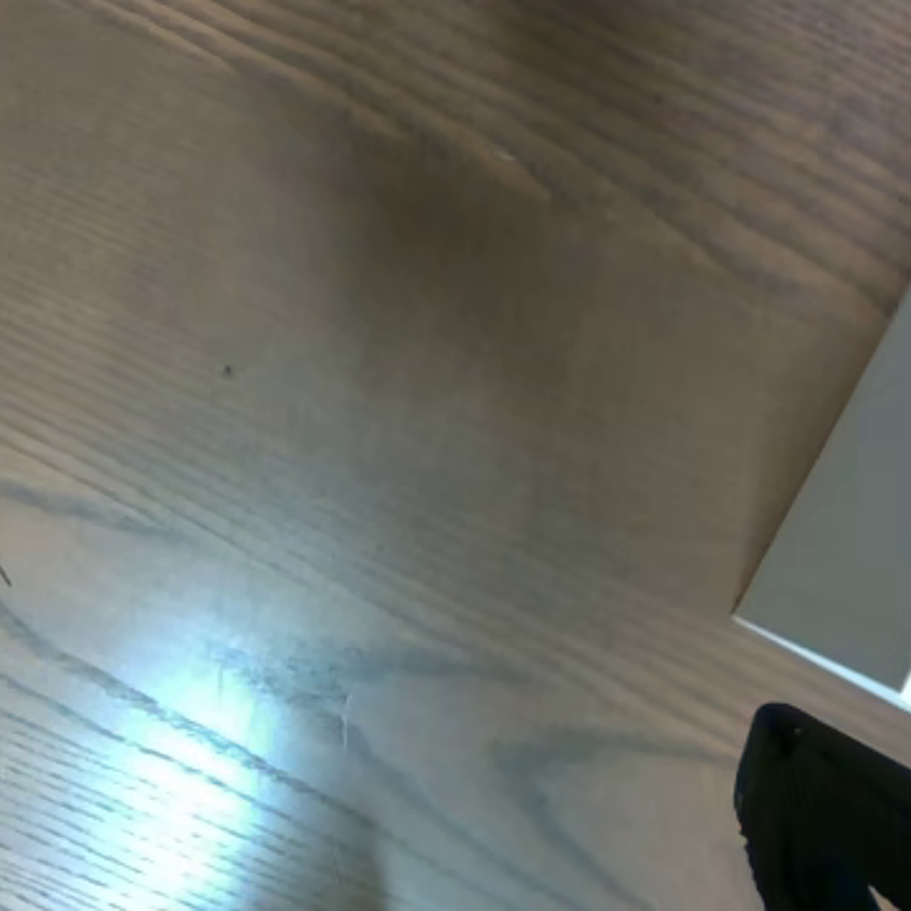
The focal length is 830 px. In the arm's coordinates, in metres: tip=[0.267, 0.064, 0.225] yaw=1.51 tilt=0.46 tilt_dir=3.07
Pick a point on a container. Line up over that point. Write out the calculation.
Container: at (902, 482)
Where the gripper would land: (329, 544)
Error right in the picture ≈ 0.188 m
Error up in the picture ≈ 0.028 m
Picture right, in the arm's axes = (cos(yaw), sin(yaw)) = (cos(1.51), sin(1.51)) = (0.061, 0.998)
Picture up, in the arm's axes = (-sin(yaw), cos(yaw)) = (-0.998, 0.061)
Move = error right × picture right + error up × picture up = 0.188 × (0.061, 0.998) + 0.028 × (-0.998, 0.061) = (-0.016, 0.189) m
Target = tip + move = (0.267, 0.064) + (-0.016, 0.189) = (0.251, 0.253) m
Length of the move = √((-0.016)² + 0.189²) = 0.190 m
Lined up before the move (within 0.02 m)? 0.190 ≥ 0.02, so no
